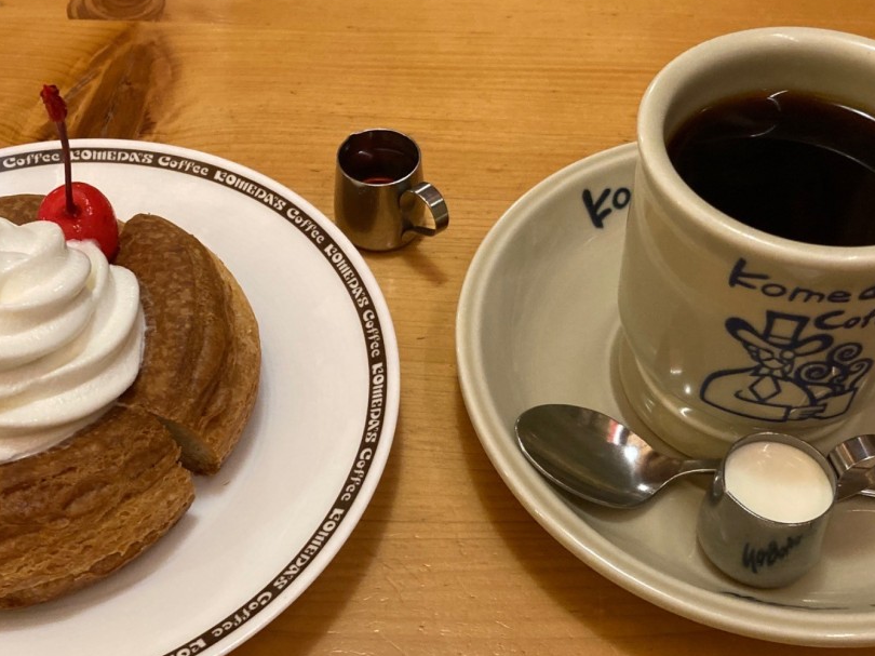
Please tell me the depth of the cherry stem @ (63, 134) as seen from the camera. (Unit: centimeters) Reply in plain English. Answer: It's roughly 47.2 cm from the lens.
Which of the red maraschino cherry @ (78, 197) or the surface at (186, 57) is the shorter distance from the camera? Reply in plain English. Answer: The red maraschino cherry @ (78, 197) is the nearer one.
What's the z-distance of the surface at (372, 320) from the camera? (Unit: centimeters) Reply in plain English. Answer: The camera is 47.5 cm from the surface at (372, 320).
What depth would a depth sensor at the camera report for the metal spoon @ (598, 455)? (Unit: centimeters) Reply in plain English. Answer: The depth is 43.2 cm.
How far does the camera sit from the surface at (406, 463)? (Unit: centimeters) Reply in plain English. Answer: The surface at (406, 463) sits about 46.5 cm away.
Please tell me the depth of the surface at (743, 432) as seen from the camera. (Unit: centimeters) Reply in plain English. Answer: About 43.4 cm.
